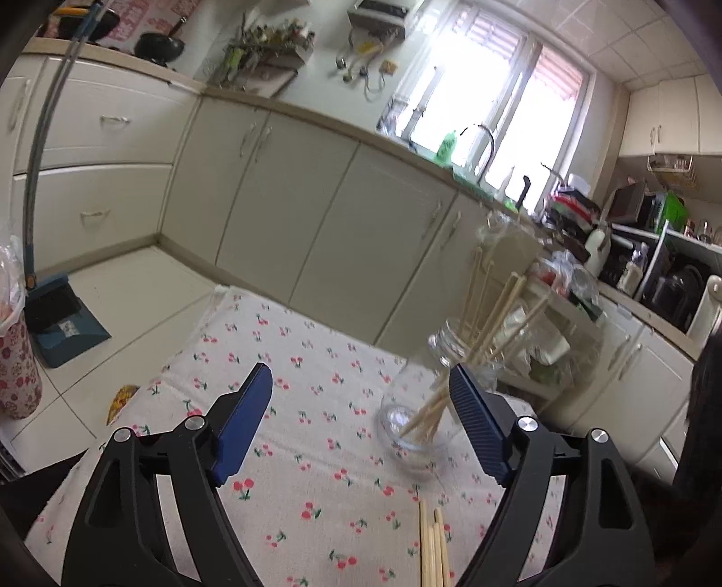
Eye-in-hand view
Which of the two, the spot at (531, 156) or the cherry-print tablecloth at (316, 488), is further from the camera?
My answer is the spot at (531, 156).
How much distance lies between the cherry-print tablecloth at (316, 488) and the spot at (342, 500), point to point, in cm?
approx 2.2 cm
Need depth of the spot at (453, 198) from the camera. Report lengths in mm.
Approximately 875 mm.
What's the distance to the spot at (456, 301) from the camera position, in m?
Somewhere near 0.977 m.
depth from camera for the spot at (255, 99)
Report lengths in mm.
Approximately 826 mm.
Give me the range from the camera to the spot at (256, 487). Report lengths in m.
0.142 m from the camera.
